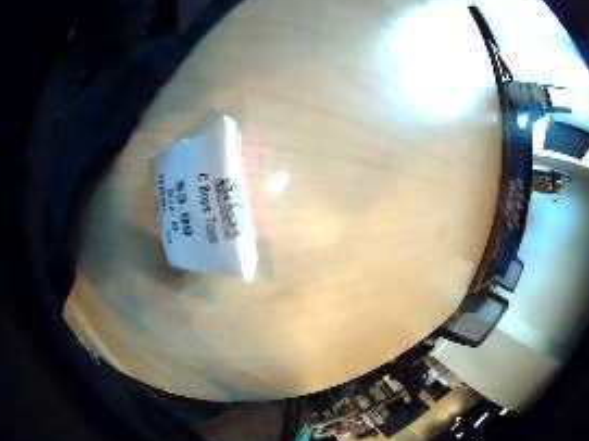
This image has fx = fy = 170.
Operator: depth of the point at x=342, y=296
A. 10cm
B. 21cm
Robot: B.
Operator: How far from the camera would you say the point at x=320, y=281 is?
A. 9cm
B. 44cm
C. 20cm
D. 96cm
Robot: C.
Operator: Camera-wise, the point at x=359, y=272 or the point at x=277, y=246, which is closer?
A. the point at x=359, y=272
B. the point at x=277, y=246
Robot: B.
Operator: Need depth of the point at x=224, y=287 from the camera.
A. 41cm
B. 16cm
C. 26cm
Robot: B.
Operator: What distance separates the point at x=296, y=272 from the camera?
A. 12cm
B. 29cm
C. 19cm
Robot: C.
